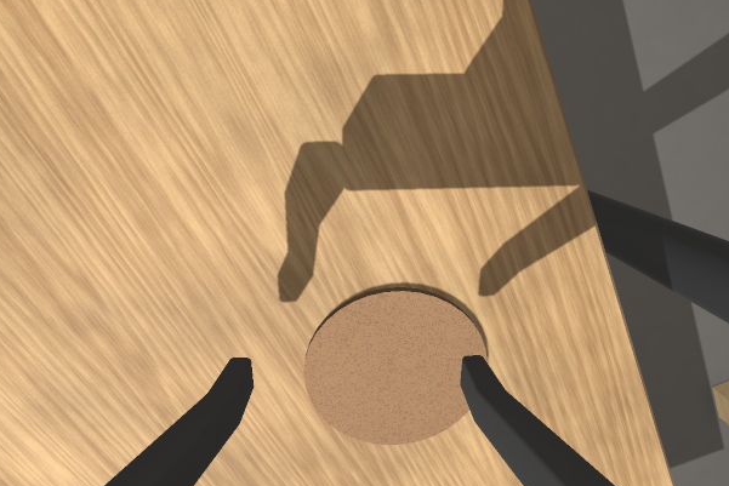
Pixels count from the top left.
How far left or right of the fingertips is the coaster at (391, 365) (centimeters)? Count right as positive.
1.6
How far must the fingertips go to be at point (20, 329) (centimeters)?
15.7
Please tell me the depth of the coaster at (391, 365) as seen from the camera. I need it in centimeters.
19.0
